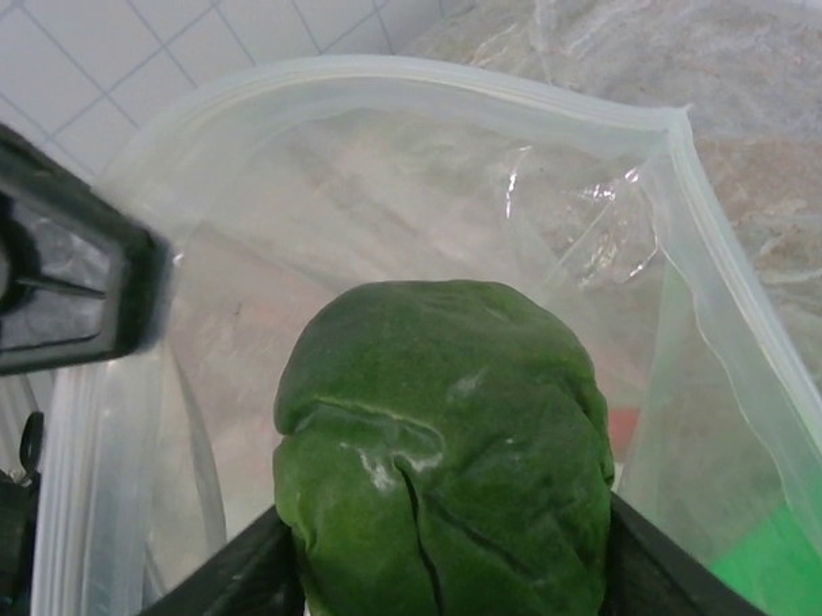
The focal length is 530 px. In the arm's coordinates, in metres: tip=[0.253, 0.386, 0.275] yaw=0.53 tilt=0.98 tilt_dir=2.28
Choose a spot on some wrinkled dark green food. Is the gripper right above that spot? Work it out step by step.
Wrinkled dark green food: pixel (443, 466)
Going straight down, the gripper lands at: (449, 519)
Error right in the image ≈ 0.004 m
Error up in the image ≈ 0.003 m
Image right, in the arm's axes = (cos(yaw), sin(yaw)) = (cos(0.53), sin(0.53)) = (0.863, 0.506)
Image up, in the arm's axes = (-sin(yaw), cos(yaw)) = (-0.506, 0.863)
Move = error right * image right + error up * image up = 0.004 * (0.863, 0.506) + 0.003 * (-0.506, 0.863) = (0.002, 0.005) m
Goal = tip + move = (0.253, 0.386) + (0.002, 0.005) = (0.255, 0.391) m
Distance to move = sqrt(0.002^2 + 0.005^2) = 0.005 m
Lined up (within 0.02 m)? 0.005 < 0.02, so yes
